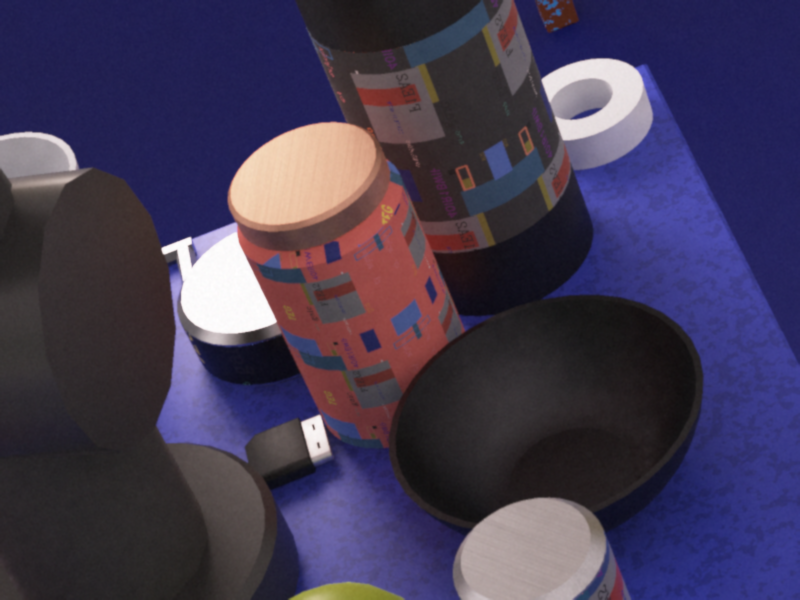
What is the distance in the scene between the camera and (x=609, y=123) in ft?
3.768

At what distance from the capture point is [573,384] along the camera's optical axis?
1.032 m

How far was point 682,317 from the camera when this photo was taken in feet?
3.479

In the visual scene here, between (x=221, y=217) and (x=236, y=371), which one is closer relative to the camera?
(x=236, y=371)

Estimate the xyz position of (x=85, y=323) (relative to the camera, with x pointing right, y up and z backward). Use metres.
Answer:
(-0.116, -0.009, -0.883)

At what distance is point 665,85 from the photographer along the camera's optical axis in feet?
7.986

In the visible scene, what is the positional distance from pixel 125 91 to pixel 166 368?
6.050ft

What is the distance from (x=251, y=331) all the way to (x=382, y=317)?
10.8 centimetres

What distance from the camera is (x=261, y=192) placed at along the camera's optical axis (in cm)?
99.6

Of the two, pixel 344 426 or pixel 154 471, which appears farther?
pixel 344 426

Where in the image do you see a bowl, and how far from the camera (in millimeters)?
(550,412), 1033 millimeters

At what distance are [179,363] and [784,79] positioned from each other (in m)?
1.345

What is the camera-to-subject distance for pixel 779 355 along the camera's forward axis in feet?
3.357

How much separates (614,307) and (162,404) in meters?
0.203

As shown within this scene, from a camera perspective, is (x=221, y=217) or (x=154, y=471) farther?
(x=221, y=217)

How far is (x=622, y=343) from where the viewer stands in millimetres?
1020

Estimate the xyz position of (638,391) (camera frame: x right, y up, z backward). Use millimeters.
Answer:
(101, -39, -1015)

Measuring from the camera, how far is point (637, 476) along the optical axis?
991 millimetres
